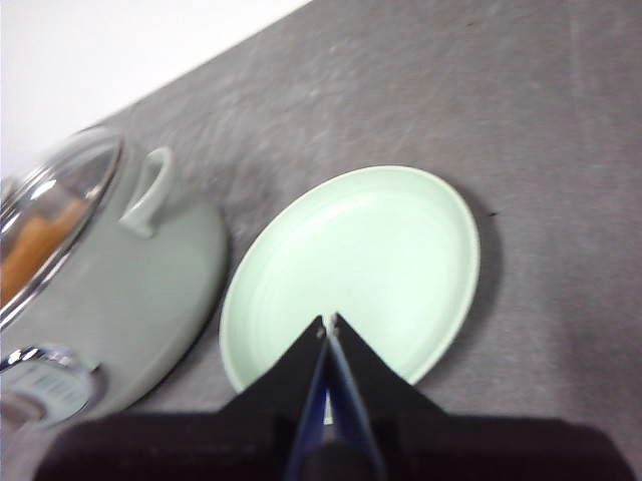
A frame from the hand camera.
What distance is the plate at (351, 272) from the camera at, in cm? 33.8 centimetres
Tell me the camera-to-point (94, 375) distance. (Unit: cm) 32.1 centimetres
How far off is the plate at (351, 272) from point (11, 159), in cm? 116.9 centimetres
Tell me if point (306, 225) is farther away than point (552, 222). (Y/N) Y
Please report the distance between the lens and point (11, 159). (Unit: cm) 114.2 centimetres
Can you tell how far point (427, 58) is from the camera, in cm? 45.4 centimetres
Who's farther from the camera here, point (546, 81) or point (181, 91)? Point (181, 91)
